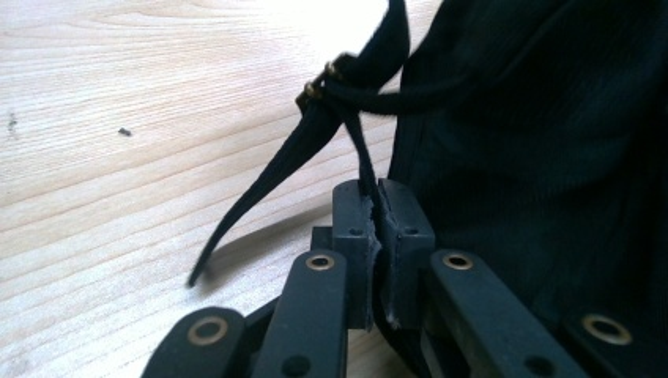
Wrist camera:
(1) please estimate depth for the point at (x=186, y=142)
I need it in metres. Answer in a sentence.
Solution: The distance from the camera to the point at (x=186, y=142) is 0.15 metres.
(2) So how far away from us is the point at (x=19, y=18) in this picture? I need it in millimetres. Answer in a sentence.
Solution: From the viewpoint of this photo, the point at (x=19, y=18) is 178 millimetres away.
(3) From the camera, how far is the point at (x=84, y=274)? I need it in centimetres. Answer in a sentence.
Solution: Looking through the camera, the point at (x=84, y=274) is about 12 centimetres away.
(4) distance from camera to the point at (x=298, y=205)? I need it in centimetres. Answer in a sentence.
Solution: The camera sees the point at (x=298, y=205) at a depth of 14 centimetres.
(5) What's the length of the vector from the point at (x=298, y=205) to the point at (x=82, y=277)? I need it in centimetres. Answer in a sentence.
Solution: The estimated distance from the point at (x=82, y=277) to the point at (x=298, y=205) is 8 centimetres.
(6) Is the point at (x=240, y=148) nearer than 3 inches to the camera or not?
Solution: no
